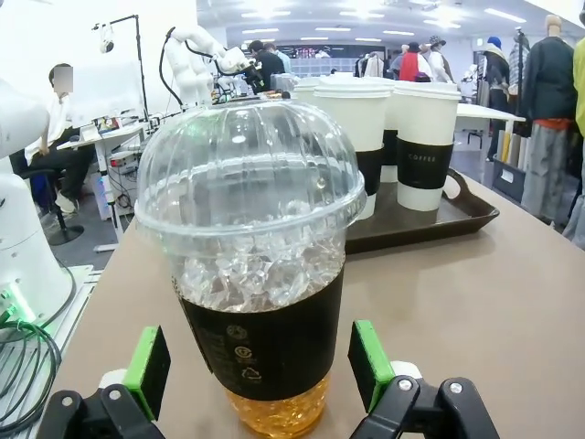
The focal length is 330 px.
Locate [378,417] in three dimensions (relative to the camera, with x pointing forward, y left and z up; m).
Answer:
(0.084, -0.027, -0.055)

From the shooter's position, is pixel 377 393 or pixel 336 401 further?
pixel 336 401

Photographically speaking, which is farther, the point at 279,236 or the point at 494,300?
the point at 494,300

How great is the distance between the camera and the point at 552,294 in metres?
0.215

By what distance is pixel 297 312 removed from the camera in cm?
11.8

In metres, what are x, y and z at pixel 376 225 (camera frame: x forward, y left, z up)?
(0.387, -0.107, 0.005)

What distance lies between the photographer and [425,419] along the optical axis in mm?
91

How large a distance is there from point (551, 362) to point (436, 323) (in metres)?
0.099

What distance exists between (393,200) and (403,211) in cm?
3.7

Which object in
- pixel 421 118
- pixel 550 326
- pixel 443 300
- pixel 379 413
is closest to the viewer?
pixel 379 413

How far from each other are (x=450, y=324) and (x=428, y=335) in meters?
0.021

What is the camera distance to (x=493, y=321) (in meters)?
0.216

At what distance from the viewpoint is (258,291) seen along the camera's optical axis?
11.1 cm

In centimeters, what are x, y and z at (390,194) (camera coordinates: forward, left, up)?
(45.4, -14.8, 5.0)

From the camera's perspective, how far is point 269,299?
11.3cm

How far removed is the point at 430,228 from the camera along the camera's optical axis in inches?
12.90

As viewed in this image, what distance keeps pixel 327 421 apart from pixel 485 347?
122mm

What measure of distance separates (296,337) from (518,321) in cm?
19.5

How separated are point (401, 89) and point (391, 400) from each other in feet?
1.111

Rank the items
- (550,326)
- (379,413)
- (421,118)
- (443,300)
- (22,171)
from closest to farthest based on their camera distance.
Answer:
(379,413) < (550,326) < (443,300) < (421,118) < (22,171)

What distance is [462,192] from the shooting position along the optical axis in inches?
15.79

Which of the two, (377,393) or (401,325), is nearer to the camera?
(377,393)

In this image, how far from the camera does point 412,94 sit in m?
0.329
